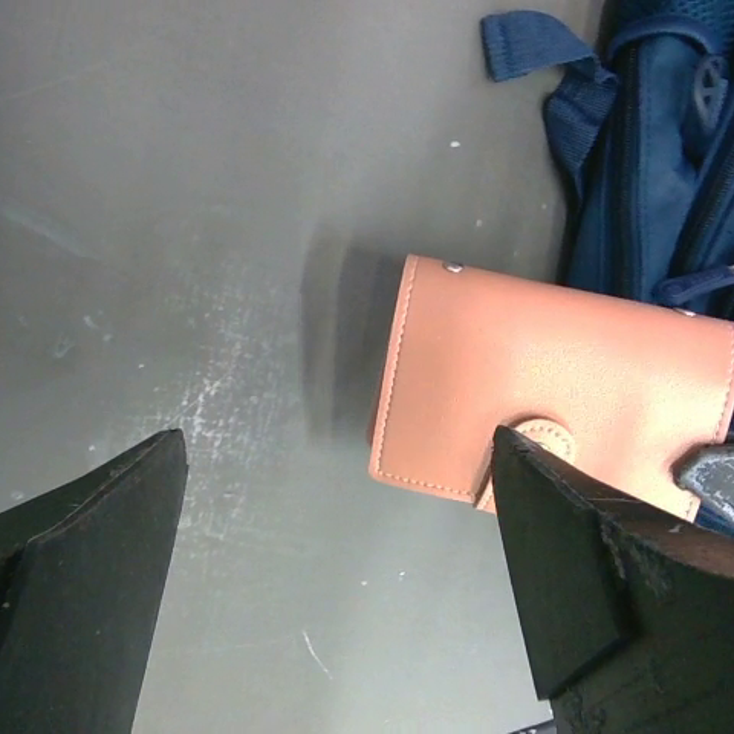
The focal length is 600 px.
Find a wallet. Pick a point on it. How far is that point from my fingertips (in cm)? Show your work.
Where the fingertips would meet: at (335, 445), depth ≈ 14.9 cm
Wallet: at (554, 390), depth ≈ 18.4 cm
Forward = object depth − fingertip depth = 18.4 − 14.9 = 3.5 cm
Right of the fingertips ≈ 6.8 cm
Down from the fingertips ≈ -1.2 cm
Distance = √(forward² + right² + down²) = √(3.5² + 6.8² + (-1.2)²) = 7.7 cm
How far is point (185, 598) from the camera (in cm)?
20.6
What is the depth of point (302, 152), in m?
0.20
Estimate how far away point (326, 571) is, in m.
0.24
